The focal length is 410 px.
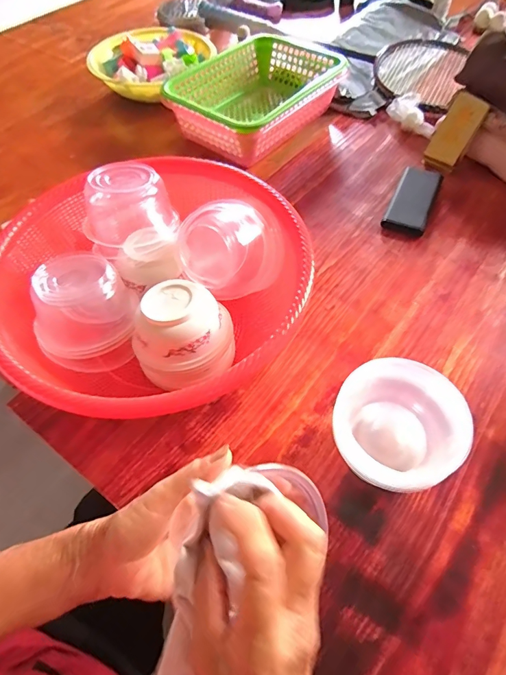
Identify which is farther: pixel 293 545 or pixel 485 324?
pixel 485 324

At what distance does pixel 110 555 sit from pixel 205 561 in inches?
3.49

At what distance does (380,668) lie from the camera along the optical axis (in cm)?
34.5

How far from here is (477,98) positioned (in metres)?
0.654

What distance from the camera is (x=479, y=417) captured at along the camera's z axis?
0.460 metres

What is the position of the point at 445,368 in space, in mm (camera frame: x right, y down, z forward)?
(231, 37, 495)

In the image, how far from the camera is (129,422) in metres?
0.464

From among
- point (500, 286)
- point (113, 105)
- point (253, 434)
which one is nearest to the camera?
point (253, 434)

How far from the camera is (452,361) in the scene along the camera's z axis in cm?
49.9

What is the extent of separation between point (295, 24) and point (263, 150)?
0.648 m

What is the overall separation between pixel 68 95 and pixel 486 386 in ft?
3.171

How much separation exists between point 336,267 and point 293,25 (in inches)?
34.92

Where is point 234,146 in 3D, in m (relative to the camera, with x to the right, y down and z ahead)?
(-0.030, -0.319, 0.690)

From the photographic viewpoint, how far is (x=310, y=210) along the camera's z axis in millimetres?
657

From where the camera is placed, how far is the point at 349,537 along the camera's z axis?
401 mm

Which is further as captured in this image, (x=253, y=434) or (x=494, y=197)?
(x=494, y=197)

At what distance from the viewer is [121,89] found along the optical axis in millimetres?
789

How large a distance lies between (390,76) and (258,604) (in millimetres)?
965

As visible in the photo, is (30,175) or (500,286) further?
(30,175)

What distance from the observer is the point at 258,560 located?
0.628 ft

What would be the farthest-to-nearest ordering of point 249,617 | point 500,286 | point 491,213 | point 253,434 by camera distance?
point 491,213, point 500,286, point 253,434, point 249,617

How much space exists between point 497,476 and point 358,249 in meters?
0.342

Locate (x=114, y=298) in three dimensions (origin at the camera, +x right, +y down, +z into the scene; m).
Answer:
(-0.154, -0.044, 0.457)
